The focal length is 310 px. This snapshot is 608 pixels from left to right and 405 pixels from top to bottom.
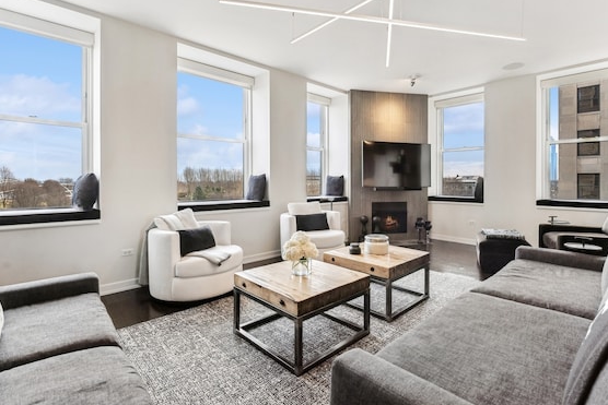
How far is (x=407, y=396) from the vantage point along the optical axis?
880mm

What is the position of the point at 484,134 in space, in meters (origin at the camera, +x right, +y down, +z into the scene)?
(3.28, -1.23, 5.39)

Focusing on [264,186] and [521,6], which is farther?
[264,186]

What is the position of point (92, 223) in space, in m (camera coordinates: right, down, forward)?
(-2.17, 0.21, 3.25)

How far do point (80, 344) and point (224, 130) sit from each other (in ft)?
12.3

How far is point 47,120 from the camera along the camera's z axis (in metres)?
3.27

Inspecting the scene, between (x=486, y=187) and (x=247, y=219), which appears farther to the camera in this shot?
(x=486, y=187)

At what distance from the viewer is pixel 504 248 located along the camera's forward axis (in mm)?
3734

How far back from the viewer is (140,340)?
2347 millimetres

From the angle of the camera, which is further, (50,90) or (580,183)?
(580,183)

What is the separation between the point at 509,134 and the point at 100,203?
6021 millimetres

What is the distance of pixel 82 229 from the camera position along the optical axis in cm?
321

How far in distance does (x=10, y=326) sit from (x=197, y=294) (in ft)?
4.86

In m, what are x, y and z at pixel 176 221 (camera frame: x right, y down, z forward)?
(-1.36, 0.19, 3.35)

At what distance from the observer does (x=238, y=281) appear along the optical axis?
2.37m

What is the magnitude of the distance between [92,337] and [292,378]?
1.07 meters

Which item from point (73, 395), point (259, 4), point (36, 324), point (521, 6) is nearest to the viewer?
point (73, 395)

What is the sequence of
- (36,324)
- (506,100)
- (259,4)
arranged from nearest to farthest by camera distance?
(36,324)
(259,4)
(506,100)

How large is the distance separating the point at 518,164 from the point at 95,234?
609cm

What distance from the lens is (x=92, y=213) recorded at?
3.23 m

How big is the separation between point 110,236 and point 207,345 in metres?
1.90

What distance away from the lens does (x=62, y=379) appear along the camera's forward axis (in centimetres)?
114

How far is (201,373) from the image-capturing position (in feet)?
6.30
